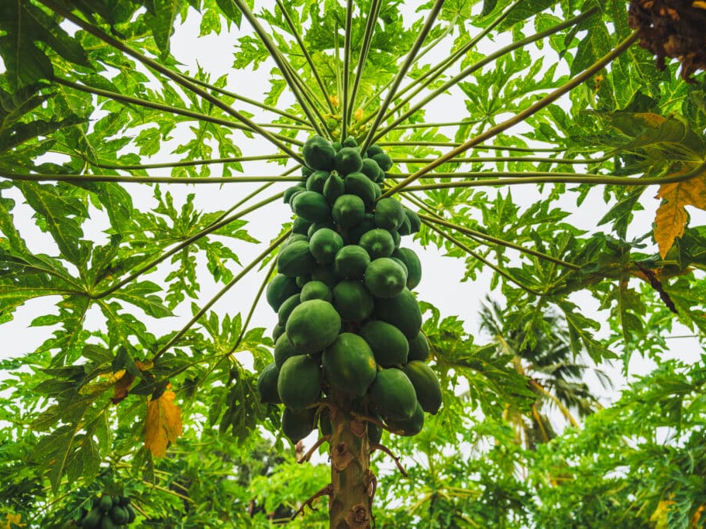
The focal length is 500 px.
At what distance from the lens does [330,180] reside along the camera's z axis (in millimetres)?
1757

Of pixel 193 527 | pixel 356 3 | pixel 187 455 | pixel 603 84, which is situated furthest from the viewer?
pixel 187 455

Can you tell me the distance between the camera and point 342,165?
1.86m

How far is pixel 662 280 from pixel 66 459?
2.75 metres

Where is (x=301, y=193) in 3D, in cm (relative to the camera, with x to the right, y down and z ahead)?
(-18, -26, 180)

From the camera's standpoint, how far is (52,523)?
10.8ft

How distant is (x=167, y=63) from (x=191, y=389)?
1.62 m

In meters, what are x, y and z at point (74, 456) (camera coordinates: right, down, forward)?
(-1.23, 0.85, 2.20)

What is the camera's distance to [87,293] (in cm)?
225

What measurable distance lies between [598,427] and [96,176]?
5661mm

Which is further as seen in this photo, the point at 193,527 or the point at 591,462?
the point at 591,462

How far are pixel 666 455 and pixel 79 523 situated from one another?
14.7ft

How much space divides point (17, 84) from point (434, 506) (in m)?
4.33

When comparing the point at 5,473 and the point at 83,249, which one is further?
the point at 5,473

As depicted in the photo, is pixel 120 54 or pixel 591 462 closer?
pixel 120 54

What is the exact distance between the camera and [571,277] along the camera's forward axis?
2.44 m

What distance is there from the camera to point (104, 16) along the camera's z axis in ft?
4.69

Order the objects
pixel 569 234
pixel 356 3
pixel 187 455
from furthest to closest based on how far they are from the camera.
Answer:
pixel 187 455 > pixel 356 3 > pixel 569 234

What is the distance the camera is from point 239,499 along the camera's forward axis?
161 inches

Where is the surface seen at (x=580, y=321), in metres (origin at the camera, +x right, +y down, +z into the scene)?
(1.13, 0.28, 2.46)

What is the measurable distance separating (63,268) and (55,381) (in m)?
0.48

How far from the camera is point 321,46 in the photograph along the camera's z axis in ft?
9.80

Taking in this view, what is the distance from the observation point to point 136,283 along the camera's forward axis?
2.32 m
